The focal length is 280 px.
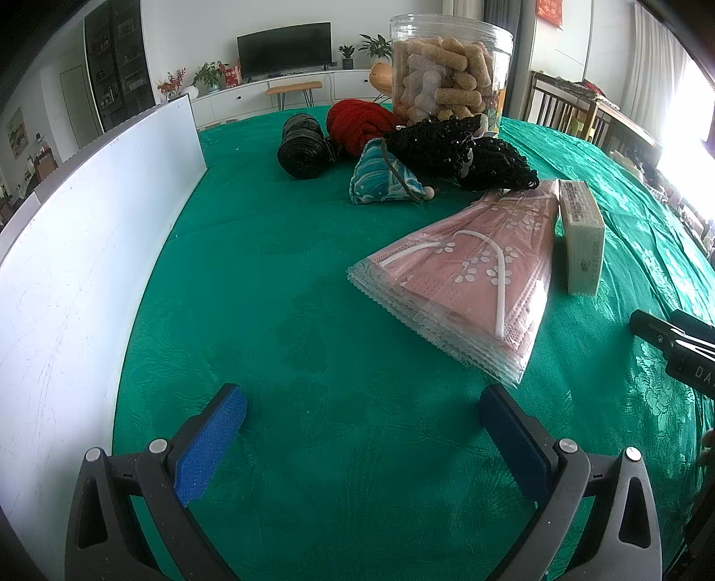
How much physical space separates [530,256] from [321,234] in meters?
0.118

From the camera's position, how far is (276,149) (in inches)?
9.84

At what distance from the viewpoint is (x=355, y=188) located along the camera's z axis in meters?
0.170

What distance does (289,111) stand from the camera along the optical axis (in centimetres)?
36.0

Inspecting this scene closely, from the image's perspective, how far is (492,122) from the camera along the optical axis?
0.173m

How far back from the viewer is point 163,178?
0.158 metres

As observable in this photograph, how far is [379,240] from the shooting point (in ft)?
0.513

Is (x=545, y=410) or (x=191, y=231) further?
(x=191, y=231)

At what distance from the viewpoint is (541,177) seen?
22.9 centimetres

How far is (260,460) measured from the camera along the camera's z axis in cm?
8.8

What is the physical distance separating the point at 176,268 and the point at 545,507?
0.674 feet

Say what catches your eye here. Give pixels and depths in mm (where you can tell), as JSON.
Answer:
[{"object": "red yarn ball", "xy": [358, 121], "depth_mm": 186}, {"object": "black roll", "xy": [304, 148], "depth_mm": 184}, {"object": "white board", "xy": [90, 233]}, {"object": "cream box", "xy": [581, 242], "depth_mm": 110}, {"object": "green tablecloth", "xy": [291, 313], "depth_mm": 127}, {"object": "teal patterned pouch", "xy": [384, 179], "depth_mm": 160}]

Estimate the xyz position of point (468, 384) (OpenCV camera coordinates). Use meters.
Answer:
(0.044, 0.032, 0.105)

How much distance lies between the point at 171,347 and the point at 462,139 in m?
0.201

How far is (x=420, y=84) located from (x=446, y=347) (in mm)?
201

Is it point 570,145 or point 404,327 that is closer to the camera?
point 404,327

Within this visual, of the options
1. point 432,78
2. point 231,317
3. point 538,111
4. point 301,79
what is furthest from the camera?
point 301,79

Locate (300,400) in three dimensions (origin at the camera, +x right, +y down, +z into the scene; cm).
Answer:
(-2.4, 3.7, 10.3)
